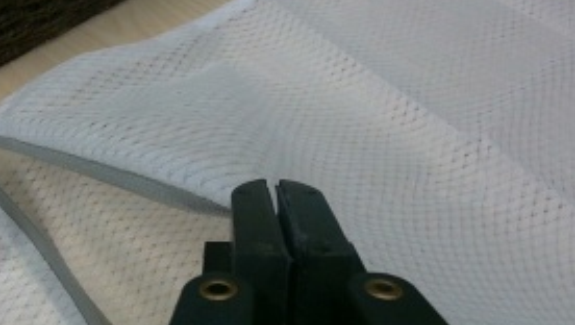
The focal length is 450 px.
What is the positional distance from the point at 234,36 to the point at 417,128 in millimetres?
134

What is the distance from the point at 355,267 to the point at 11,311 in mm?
187

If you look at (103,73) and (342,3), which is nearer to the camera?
(103,73)

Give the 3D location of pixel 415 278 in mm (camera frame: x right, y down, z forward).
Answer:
(61, 56, 225)

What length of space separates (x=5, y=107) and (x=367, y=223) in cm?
21.3

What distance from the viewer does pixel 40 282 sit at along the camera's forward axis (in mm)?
202

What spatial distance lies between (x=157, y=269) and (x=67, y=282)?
0.142 ft

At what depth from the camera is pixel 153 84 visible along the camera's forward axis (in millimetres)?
278

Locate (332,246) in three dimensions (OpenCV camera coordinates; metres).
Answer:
(0.008, 0.015, 0.081)

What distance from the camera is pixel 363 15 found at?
0.338m

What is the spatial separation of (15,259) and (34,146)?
57 mm

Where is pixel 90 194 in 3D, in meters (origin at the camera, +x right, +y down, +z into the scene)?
(-0.103, 0.017, 0.226)

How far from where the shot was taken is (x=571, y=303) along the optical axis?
0.742 feet

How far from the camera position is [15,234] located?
0.688 ft

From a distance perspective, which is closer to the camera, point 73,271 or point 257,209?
point 257,209

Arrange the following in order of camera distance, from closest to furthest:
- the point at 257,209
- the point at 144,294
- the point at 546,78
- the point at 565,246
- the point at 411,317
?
the point at 411,317, the point at 257,209, the point at 144,294, the point at 565,246, the point at 546,78

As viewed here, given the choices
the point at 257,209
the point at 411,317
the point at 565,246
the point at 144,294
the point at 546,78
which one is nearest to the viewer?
the point at 411,317

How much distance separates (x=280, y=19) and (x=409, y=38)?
0.090m

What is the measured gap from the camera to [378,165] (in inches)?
10.31

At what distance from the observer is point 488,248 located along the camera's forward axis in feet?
0.785

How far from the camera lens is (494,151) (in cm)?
27.7

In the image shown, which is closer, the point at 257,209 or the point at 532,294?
the point at 257,209

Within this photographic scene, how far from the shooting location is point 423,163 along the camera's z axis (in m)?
0.267
